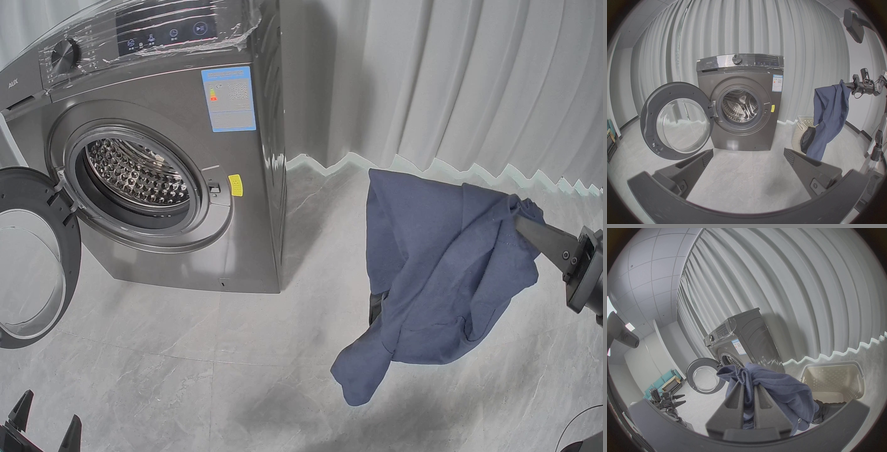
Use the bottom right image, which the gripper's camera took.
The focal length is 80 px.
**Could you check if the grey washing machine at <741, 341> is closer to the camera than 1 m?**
Yes

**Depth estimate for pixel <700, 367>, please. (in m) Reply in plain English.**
The depth is 0.716 m.

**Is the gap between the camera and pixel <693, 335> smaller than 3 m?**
Yes

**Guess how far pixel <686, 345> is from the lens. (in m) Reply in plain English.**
I'd say 3.367 m.

